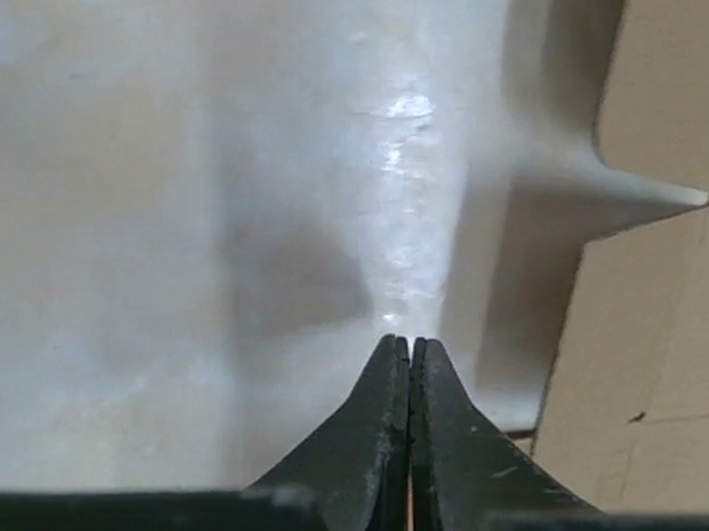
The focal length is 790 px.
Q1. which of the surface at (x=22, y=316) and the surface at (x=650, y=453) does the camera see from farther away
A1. The surface at (x=650, y=453), I'd say.

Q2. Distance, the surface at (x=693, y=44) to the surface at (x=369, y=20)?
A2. My estimate is 68 mm.

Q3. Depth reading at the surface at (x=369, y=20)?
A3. Roughly 138 mm.

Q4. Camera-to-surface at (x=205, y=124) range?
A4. Somewhere near 136 mm.

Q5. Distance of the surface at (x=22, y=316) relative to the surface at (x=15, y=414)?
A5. It's about 19 mm.

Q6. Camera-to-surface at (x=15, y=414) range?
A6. Estimated at 145 mm.

